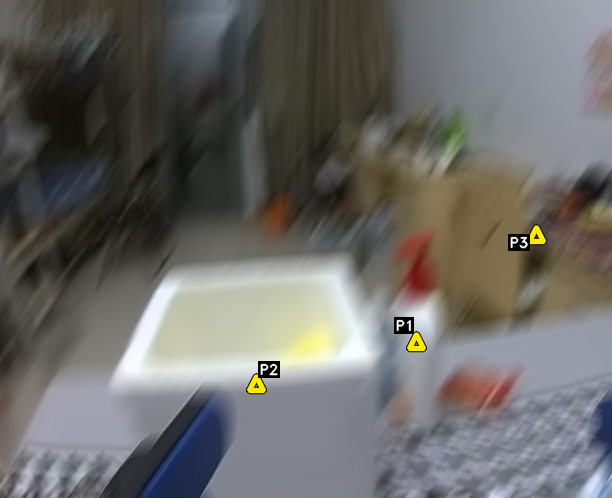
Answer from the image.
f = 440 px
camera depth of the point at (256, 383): 26.6 centimetres.
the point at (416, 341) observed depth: 37.4 centimetres.
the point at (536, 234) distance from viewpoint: 101.6 centimetres.
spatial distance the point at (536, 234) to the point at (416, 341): 81.3 centimetres.
